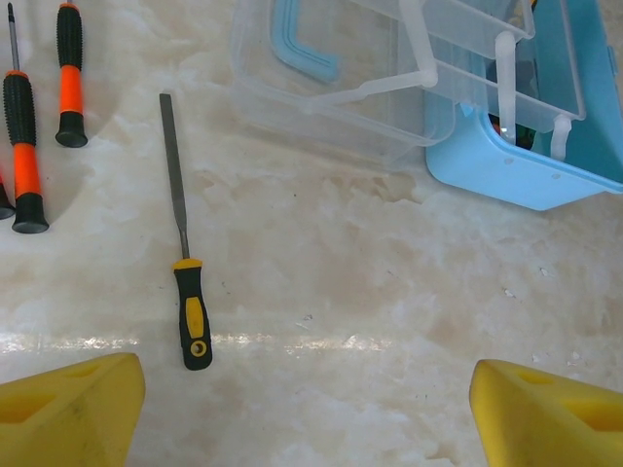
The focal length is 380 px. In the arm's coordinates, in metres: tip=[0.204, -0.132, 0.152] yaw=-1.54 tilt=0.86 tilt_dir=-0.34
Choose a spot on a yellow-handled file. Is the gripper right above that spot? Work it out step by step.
Yellow-handled file: pixel (181, 234)
Going straight down, the gripper lands at: (211, 369)
Error right in the picture: about -0.025 m
Error up in the picture: about 0.076 m
Picture right, in the arm's axes = (cos(yaw), sin(yaw)) = (cos(-1.54), sin(-1.54)) = (0.031, -1.000)
Picture up, in the arm's axes = (-sin(yaw), cos(yaw)) = (1.000, 0.031)
Move = error right * picture right + error up * picture up = -0.025 * (0.031, -1.000) + 0.076 * (1.000, 0.031) = (0.075, 0.027) m
New position = tip + move = (0.204, -0.132) + (0.075, 0.027) = (0.279, -0.105) m
Distance to move = sqrt(0.075^2 + 0.027^2) = 0.080 m
Lined up (within 0.02 m)? 0.080 >= 0.02, so no
